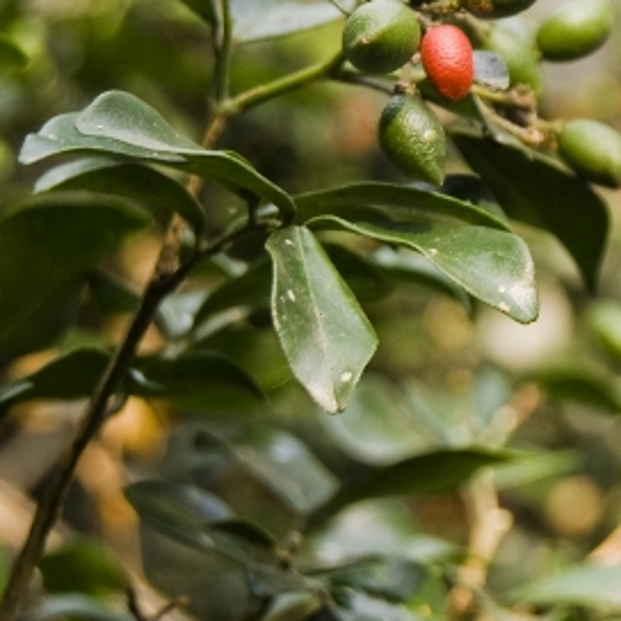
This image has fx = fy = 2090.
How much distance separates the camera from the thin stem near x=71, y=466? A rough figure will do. 324 millimetres
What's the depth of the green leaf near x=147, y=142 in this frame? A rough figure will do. 289 millimetres
